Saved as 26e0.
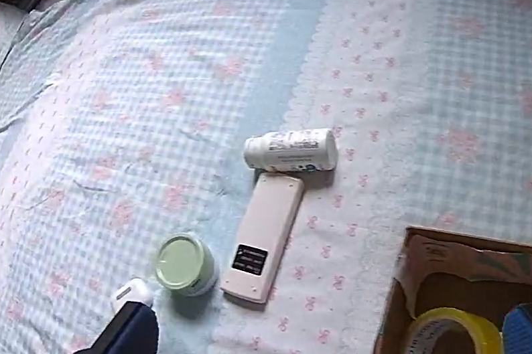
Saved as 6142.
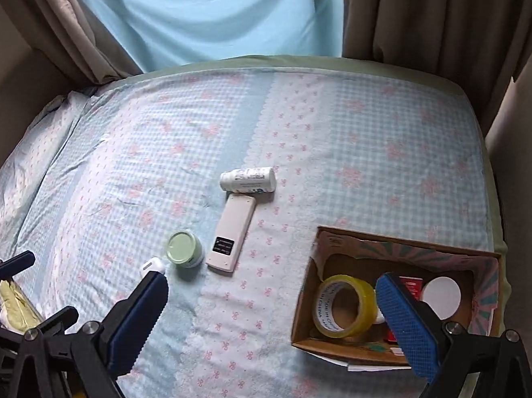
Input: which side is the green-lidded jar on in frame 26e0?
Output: left
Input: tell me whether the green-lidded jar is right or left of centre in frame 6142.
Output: left
